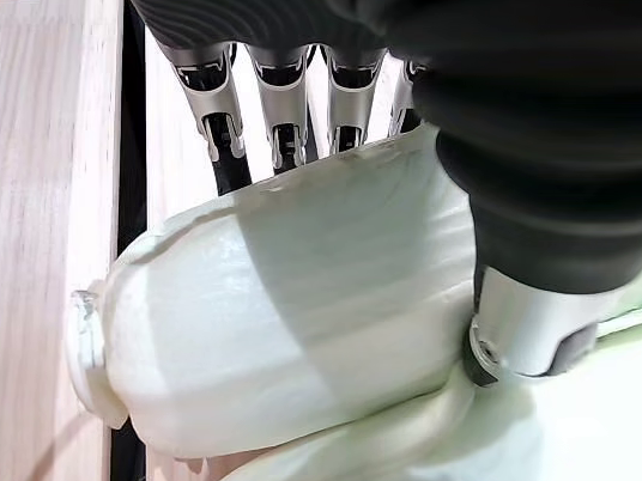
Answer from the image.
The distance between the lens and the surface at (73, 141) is 17 centimeters.
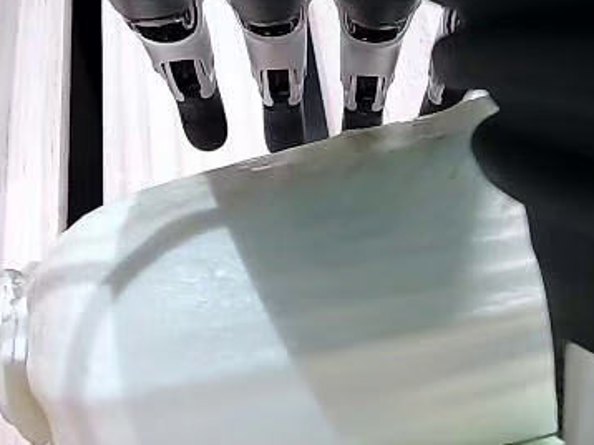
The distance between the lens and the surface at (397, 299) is 10 centimeters.
